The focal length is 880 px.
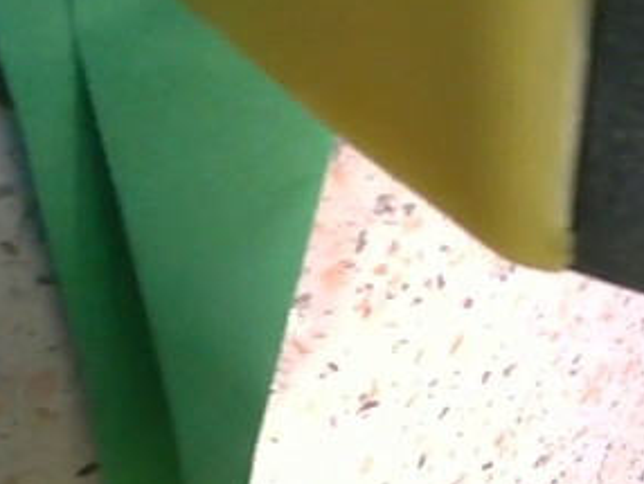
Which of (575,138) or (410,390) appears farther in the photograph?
(410,390)

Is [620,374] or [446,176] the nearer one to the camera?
[446,176]

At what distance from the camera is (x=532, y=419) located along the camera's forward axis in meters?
0.16

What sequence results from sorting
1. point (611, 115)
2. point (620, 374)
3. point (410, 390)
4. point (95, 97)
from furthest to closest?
point (620, 374), point (410, 390), point (95, 97), point (611, 115)

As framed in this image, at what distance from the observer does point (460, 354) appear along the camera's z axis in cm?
13.0

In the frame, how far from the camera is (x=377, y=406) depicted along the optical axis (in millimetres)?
120

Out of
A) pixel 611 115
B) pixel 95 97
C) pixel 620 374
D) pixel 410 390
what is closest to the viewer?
pixel 611 115

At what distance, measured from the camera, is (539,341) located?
14.6 centimetres

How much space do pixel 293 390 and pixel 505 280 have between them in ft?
0.13

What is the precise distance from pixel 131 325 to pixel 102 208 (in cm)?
1.3

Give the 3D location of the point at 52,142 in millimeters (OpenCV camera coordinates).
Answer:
(-21, -8, 70)

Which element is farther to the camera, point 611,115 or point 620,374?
point 620,374

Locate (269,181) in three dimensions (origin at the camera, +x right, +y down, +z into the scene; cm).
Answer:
(-0.5, -0.6, 8.6)

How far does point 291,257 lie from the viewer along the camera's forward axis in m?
0.09

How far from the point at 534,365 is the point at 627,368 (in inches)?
1.65

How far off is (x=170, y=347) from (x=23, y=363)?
14 millimetres

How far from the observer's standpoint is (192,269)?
0.276 feet

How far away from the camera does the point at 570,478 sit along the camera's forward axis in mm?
184

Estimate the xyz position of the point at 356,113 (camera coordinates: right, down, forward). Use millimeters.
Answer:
(2, -8, 54)

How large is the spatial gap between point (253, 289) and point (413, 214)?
0.03 m

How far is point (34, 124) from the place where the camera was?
6.8 cm

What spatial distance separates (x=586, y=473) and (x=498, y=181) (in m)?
0.16

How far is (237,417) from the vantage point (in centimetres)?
9.7
